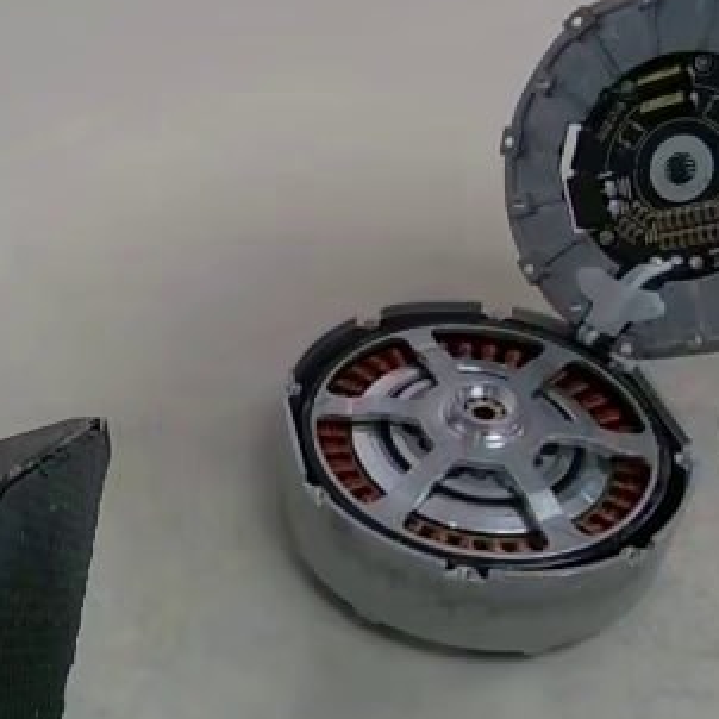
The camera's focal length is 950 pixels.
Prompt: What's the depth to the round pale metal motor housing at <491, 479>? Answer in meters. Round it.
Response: approx. 0.19 m

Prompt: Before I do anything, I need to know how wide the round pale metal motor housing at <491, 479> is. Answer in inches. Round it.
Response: approx. 3 in

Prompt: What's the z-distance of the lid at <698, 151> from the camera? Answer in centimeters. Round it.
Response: approx. 19 cm

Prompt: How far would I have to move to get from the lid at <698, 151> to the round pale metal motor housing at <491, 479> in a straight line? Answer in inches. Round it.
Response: approx. 3 in

